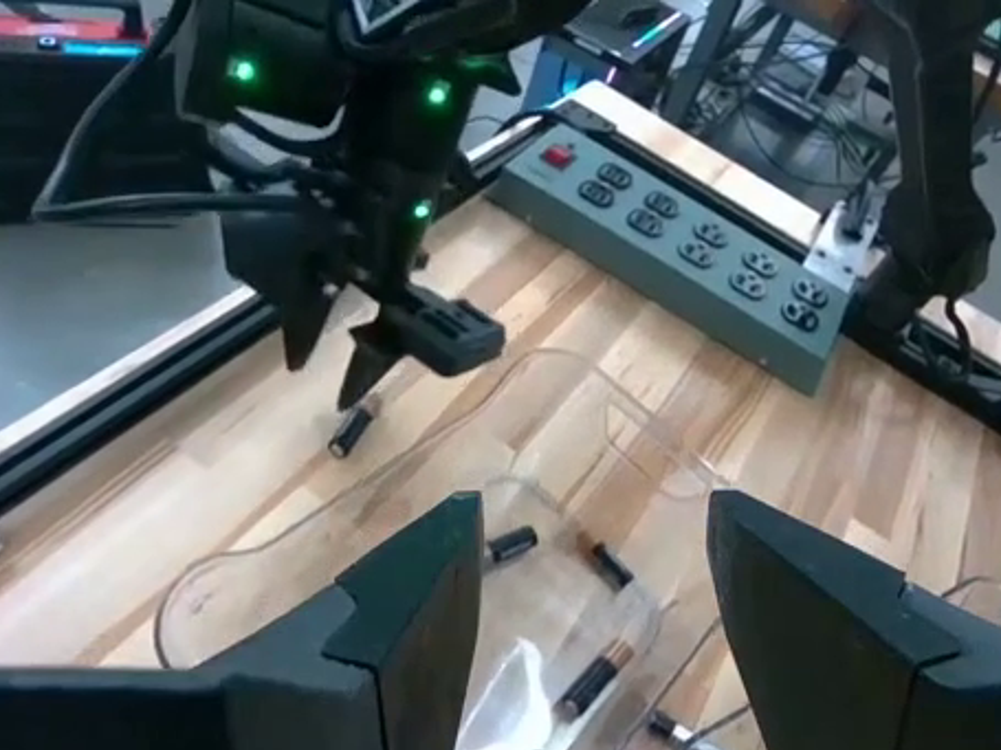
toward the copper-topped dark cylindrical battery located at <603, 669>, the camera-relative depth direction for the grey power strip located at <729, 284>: closer
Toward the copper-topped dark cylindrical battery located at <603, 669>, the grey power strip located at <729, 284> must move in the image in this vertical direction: down.
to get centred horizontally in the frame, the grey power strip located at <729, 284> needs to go left.
